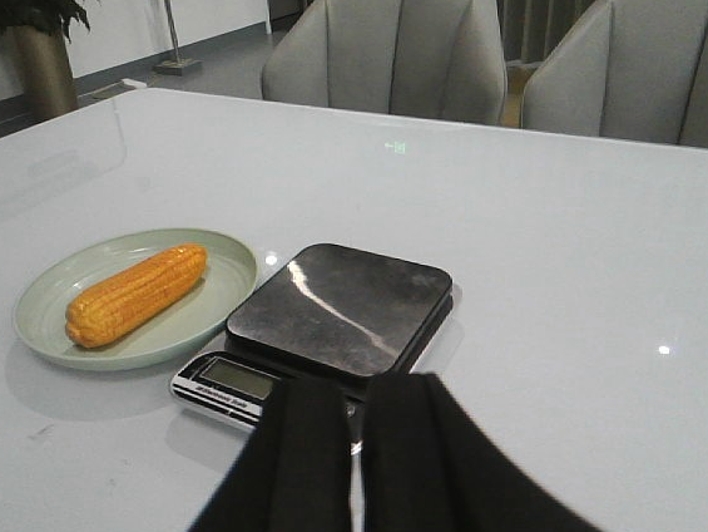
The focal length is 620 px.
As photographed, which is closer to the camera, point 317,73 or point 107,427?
point 107,427

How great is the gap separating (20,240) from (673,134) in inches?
39.57

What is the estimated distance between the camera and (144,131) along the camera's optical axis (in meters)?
0.96

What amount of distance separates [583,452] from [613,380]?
0.246ft

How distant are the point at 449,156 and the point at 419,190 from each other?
0.376 ft

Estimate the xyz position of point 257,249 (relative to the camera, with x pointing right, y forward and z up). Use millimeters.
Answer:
(-97, 620, 17)

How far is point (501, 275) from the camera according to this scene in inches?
22.10

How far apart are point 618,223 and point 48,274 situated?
547 millimetres

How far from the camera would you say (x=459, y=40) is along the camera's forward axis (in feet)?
3.71

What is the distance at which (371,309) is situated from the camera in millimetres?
456

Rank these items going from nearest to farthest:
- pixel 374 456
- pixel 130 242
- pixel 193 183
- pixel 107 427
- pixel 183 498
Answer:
pixel 374 456 < pixel 183 498 < pixel 107 427 < pixel 130 242 < pixel 193 183

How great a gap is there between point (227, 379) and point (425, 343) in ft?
0.46

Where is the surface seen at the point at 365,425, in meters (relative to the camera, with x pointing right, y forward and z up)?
(0.002, 0.101, -0.026)

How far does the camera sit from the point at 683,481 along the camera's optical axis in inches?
14.48

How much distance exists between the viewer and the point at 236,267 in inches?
22.27

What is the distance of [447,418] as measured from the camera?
97mm

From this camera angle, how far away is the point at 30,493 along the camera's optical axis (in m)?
0.38

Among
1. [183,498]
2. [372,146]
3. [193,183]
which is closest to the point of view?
[183,498]

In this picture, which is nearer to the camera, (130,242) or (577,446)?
(577,446)

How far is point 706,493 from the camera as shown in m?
0.36

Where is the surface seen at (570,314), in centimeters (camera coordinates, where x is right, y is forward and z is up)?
(17.6, 50.8, -3.9)

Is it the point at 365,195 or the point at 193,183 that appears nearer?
the point at 365,195

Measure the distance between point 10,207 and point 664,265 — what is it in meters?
0.71
